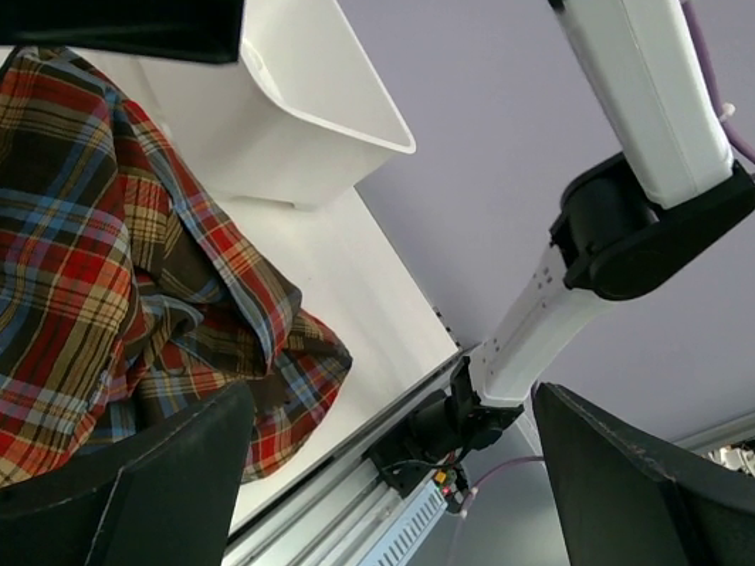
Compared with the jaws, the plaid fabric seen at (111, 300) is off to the left.
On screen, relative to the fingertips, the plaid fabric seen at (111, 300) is higher.
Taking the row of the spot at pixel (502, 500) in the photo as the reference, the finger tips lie above it.
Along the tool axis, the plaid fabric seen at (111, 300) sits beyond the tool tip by 0.146 m.
